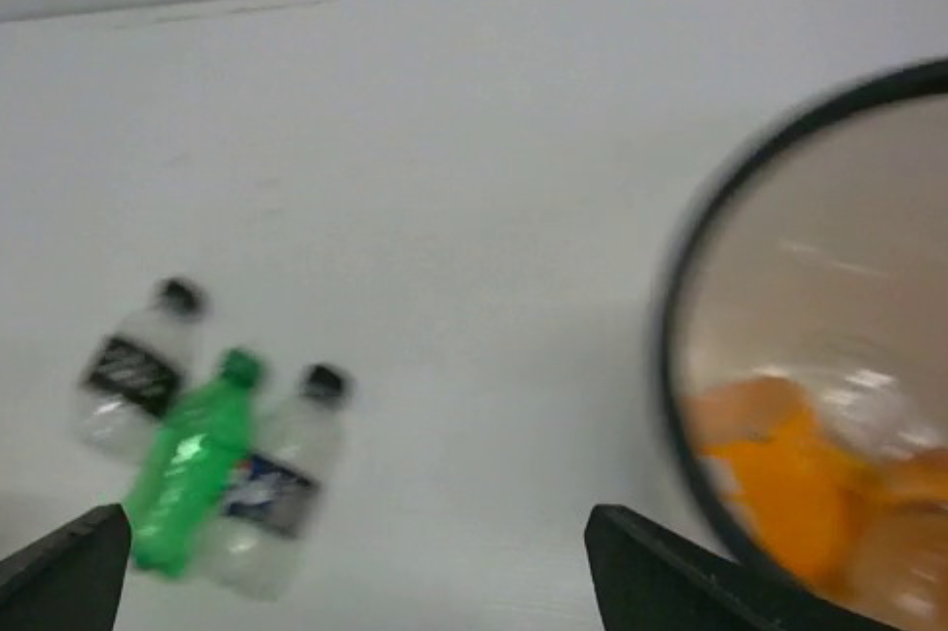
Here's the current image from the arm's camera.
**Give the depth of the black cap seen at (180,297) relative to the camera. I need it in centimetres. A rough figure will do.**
About 55 cm.

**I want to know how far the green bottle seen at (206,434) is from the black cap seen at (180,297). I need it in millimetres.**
About 109 mm.

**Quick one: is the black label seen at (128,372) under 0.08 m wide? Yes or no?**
Yes.

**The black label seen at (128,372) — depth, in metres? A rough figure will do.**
About 0.52 m.

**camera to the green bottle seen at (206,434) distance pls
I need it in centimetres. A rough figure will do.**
About 51 cm.

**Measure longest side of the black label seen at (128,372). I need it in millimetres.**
About 60 mm.

